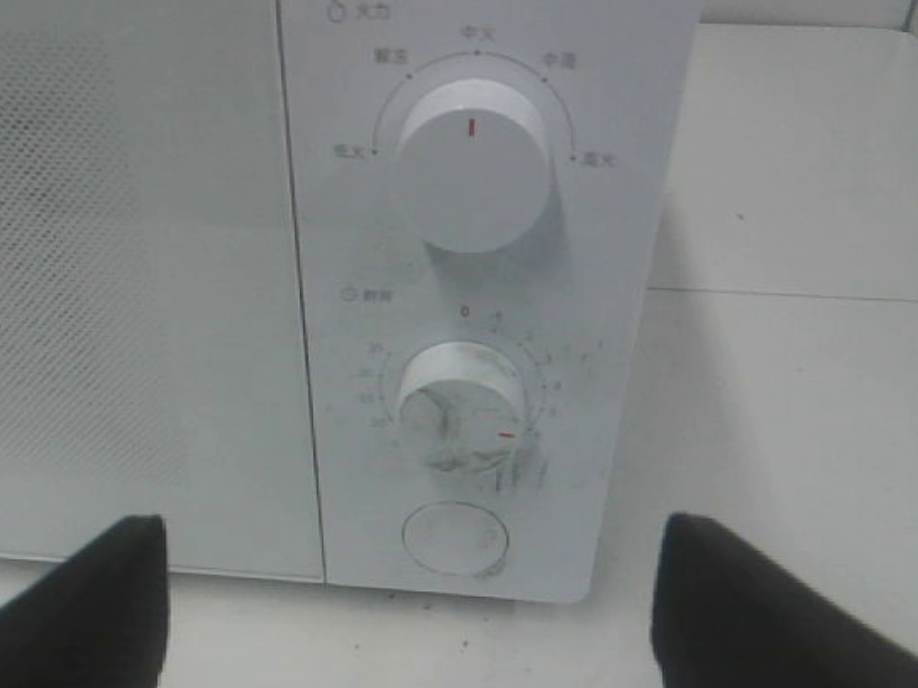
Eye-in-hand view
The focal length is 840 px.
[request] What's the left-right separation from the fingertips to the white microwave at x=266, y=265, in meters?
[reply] Left 0.04 meters
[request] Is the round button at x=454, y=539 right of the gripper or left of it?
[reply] Right
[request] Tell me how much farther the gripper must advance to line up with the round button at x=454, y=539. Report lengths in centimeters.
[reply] 14 centimeters
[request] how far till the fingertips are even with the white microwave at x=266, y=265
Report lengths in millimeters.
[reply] 125 millimeters
